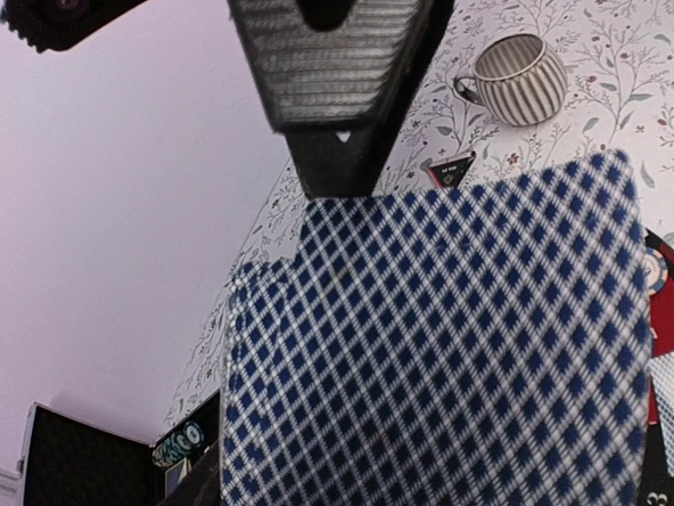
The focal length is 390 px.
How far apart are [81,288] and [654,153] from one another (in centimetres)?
74.2

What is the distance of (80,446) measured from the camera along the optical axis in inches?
16.49

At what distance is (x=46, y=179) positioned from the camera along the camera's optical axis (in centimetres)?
46.3

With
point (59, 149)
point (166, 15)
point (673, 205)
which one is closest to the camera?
point (673, 205)

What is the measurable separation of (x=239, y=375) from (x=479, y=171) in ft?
1.281

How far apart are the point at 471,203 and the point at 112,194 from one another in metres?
0.611

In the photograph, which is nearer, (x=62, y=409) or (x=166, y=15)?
(x=62, y=409)

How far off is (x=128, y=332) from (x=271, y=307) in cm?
60.3

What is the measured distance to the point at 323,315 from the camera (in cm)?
6.8

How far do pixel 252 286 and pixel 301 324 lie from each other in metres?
0.014

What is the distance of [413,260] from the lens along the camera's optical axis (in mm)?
63

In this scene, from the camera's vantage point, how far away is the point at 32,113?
1.424 ft

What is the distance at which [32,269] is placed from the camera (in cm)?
45.9

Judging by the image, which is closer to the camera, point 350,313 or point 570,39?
point 350,313

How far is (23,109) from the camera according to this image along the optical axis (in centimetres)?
42.3

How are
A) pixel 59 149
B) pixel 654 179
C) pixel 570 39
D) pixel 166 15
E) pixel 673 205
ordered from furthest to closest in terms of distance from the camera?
pixel 166 15, pixel 59 149, pixel 570 39, pixel 654 179, pixel 673 205

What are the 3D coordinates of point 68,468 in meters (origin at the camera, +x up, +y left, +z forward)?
(-0.290, 0.362, 0.381)

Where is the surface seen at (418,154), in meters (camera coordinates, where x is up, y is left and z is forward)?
(0.127, -0.105, 0.485)

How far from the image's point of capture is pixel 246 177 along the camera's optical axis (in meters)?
0.689

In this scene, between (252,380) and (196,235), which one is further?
(196,235)

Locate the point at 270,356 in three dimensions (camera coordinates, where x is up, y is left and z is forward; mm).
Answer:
(-19, 12, 69)

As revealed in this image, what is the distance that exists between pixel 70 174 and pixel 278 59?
0.595 metres

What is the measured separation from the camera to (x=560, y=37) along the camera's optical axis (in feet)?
1.316
